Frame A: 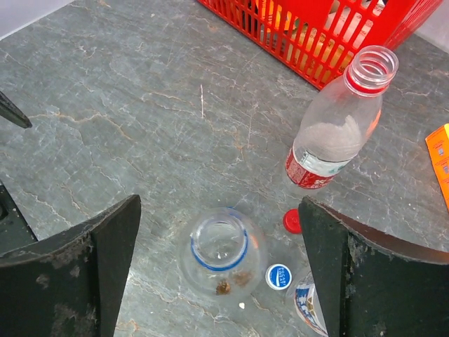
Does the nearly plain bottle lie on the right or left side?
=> right
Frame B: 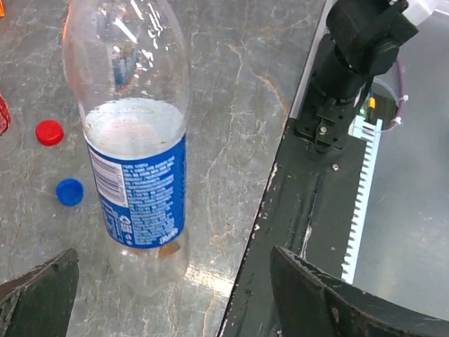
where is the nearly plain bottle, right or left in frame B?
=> left
